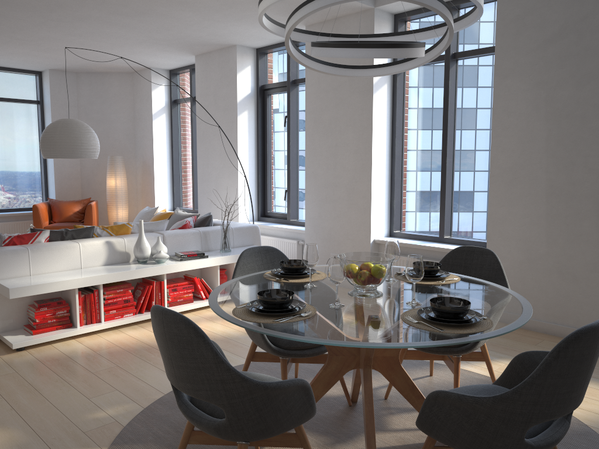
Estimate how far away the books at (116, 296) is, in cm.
453.2
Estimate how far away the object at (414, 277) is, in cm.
232.6
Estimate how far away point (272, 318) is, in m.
2.221
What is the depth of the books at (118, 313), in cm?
453.3
